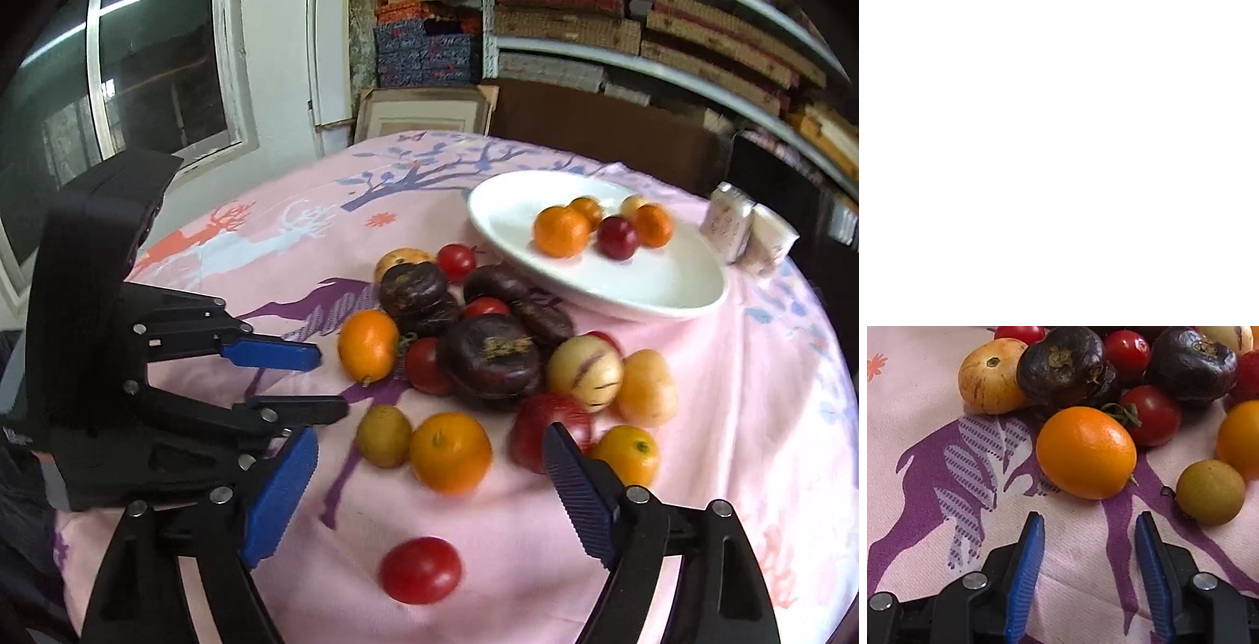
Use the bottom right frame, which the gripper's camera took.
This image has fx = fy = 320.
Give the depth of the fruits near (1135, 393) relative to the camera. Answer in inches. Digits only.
5.3
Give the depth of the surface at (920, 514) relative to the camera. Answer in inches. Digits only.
5.5
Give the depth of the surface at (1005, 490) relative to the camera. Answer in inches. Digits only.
5.7
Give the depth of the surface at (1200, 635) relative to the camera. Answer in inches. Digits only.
2.6
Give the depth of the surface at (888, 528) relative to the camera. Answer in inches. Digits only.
5.4
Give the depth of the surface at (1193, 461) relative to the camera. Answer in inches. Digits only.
5.7
